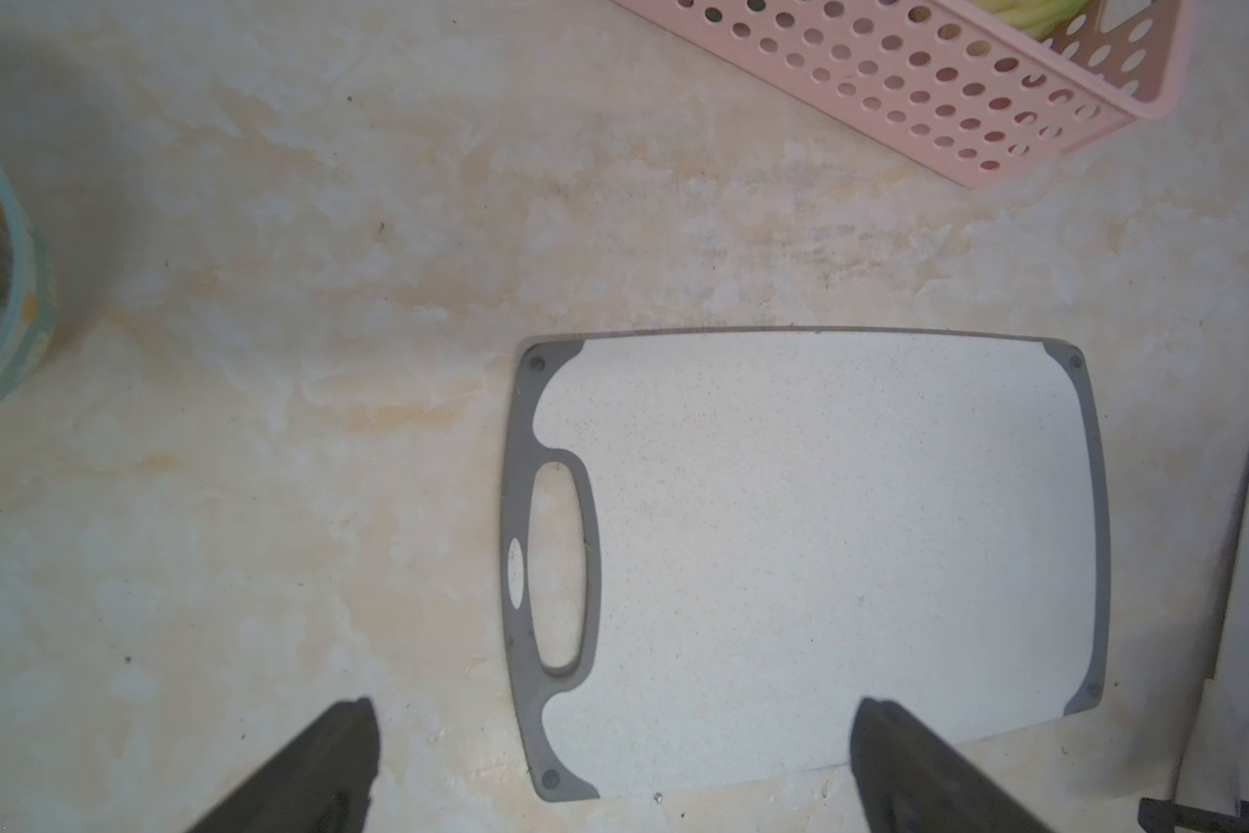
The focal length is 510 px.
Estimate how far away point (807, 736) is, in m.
0.256
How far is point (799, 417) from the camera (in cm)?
26.1
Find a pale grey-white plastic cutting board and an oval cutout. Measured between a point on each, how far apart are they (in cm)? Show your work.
Pale grey-white plastic cutting board: at (843, 495), depth: about 26.5 cm
Oval cutout: at (553, 542), depth: about 23.5 cm
Difference in the image plane: about 14.8 cm
Depth difference = 26.5 - 23.5 = 3.0 cm
Distance = sqrt(difference in the image plane^2 + depth difference^2) = sqrt(14.8^2 + 3.0^2) = 15.1 cm
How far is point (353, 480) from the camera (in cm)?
22.0
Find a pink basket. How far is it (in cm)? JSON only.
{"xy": [828, 18], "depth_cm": 21.6}
